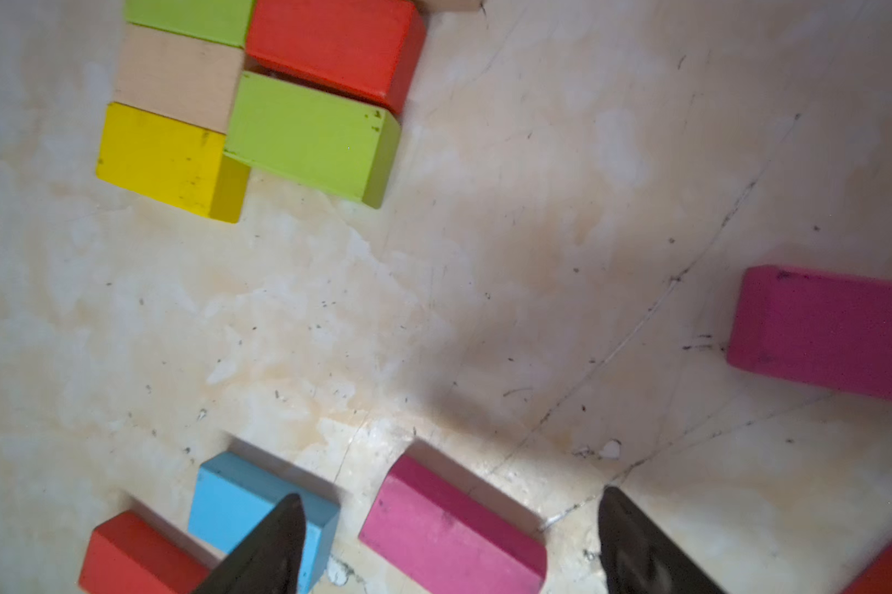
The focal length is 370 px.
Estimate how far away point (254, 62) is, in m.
0.14
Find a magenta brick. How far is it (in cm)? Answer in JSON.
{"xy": [849, 333], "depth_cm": 9.5}
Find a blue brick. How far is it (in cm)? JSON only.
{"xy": [238, 493], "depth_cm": 14.4}
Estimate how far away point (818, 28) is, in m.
0.11
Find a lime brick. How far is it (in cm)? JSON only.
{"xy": [308, 135], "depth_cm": 13.1}
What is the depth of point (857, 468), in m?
0.11
